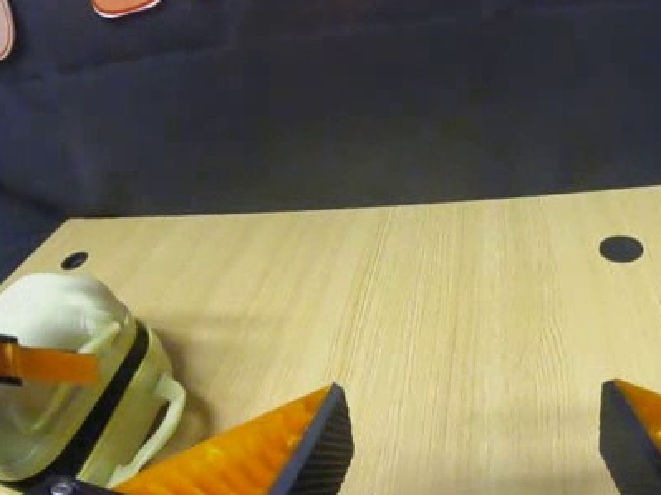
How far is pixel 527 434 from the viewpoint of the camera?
1.385 ft

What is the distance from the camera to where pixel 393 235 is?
72.4 cm

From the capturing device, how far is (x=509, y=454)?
0.411 metres

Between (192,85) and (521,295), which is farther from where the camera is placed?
(192,85)

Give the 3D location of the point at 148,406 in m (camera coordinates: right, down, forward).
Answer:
(-0.193, 0.187, 0.508)

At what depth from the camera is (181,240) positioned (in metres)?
0.846

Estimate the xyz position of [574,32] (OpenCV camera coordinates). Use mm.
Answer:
(273, -279, 521)

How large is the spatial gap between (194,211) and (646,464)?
842 mm

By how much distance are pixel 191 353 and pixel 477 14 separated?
56.1 centimetres

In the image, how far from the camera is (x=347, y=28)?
0.581 m

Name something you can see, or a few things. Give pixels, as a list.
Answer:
- suitcase (30, 424)

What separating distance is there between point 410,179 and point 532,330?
31.8cm

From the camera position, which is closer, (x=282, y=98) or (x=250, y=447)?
(x=250, y=447)

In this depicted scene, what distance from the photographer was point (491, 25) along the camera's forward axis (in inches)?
21.24

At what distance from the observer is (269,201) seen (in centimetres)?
82.8

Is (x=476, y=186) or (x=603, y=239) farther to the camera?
(x=476, y=186)

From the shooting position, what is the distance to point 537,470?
15.27 inches

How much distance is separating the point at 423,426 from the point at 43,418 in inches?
13.26
